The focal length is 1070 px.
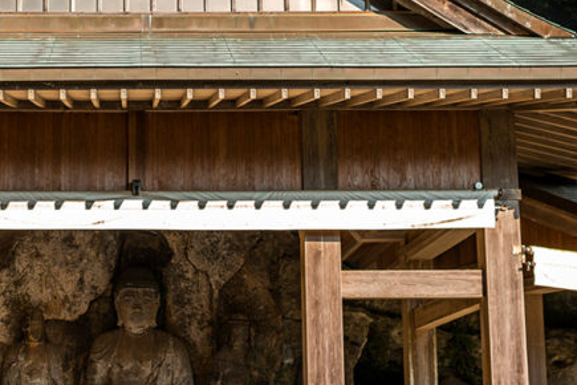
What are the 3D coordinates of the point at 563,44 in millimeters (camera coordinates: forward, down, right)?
(11274, -1493, 2737)

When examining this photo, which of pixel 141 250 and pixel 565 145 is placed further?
pixel 141 250

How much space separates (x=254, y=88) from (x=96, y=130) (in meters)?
1.84

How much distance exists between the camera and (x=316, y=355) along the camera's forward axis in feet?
34.4

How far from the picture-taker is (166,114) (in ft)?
35.1

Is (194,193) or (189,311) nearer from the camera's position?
(194,193)

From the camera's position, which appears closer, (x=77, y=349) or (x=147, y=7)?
(x=147, y=7)

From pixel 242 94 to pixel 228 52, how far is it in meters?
0.94

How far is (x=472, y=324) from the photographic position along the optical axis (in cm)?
1974

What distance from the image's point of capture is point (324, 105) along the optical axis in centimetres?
1036

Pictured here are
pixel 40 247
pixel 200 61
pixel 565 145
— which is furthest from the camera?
pixel 40 247

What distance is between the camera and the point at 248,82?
955cm

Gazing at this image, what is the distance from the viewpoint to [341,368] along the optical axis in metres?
10.5

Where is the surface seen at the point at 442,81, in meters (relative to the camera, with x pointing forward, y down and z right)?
(9.81, -0.99, 1.35)

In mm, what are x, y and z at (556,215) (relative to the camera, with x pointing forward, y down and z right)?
(12052, 252, 2859)

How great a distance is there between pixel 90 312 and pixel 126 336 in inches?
52.1

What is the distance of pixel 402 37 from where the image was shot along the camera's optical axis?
11.4m

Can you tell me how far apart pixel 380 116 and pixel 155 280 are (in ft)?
24.7

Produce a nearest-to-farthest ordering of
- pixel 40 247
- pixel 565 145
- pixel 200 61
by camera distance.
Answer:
pixel 200 61
pixel 565 145
pixel 40 247

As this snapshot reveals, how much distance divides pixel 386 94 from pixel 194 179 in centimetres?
206

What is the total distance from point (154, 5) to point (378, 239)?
12.4 feet

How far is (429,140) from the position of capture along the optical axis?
36.4 feet

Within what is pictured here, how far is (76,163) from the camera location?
1040cm
